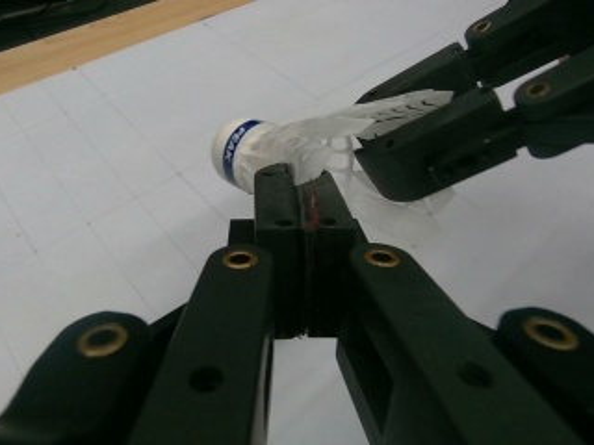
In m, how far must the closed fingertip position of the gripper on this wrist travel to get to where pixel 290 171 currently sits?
0.015

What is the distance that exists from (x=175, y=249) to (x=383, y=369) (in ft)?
0.518

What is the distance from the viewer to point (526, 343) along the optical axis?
61 millimetres

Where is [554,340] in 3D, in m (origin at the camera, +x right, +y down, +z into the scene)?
(0.039, 0.018, 0.064)

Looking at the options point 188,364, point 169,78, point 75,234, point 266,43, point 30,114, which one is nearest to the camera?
point 188,364

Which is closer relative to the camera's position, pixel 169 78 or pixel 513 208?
pixel 513 208

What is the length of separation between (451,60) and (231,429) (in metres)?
0.121

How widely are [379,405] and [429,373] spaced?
22mm

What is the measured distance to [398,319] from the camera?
0.063 m

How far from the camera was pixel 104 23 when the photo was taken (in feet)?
1.248

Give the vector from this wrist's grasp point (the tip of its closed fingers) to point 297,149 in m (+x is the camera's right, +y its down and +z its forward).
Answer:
(0.003, -0.017, 0.014)

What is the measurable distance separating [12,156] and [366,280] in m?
0.262

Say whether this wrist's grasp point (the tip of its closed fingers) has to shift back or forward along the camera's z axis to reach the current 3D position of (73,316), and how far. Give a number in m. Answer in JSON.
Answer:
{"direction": "forward", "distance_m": 0.075}

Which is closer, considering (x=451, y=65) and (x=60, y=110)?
(x=451, y=65)

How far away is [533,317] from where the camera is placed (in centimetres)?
6.6

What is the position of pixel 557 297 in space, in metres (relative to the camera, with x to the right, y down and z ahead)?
(0.131, 0.038, 0.212)

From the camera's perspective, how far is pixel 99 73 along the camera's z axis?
0.986ft

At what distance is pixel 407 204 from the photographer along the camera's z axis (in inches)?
5.10

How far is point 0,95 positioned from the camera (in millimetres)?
278

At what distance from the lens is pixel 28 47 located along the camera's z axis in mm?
348

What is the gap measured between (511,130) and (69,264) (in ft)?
0.657

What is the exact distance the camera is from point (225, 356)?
0.179ft

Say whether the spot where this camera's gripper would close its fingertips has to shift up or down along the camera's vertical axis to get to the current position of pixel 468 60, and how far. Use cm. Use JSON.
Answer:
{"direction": "up", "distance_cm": 4.7}

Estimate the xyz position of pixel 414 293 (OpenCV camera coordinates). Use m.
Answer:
(0.020, 0.012, 0.070)

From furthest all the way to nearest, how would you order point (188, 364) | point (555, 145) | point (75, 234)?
point (75, 234) > point (555, 145) > point (188, 364)

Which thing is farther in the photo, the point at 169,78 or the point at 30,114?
the point at 169,78
